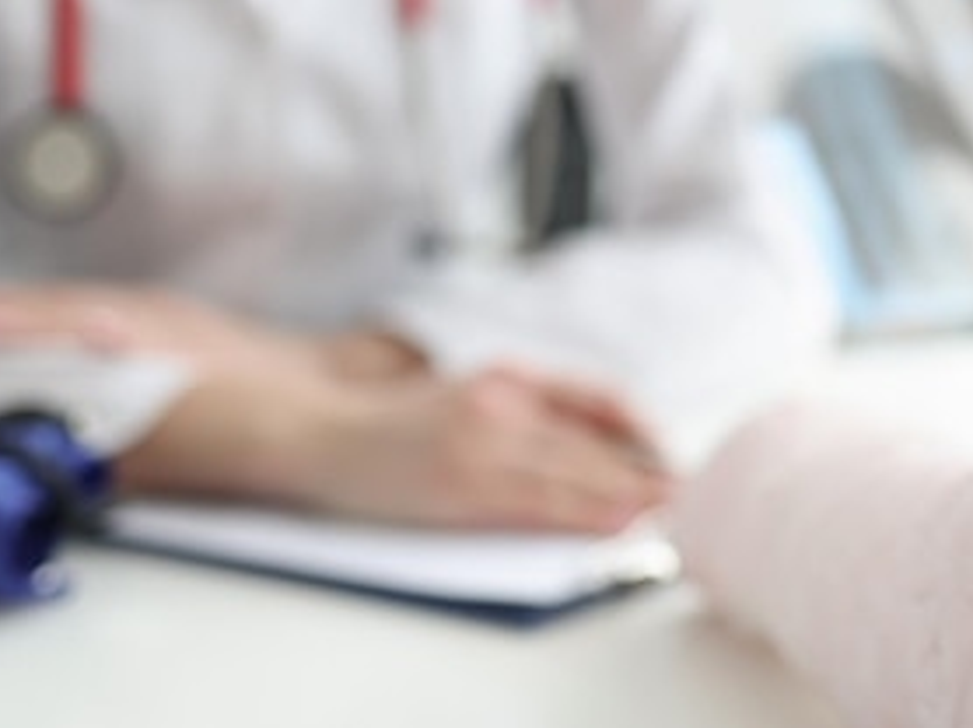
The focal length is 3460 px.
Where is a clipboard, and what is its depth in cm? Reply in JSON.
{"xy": [407, 558], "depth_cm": 160.5}
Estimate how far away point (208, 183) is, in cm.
193.3
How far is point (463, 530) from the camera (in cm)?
165.5
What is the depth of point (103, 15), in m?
1.87
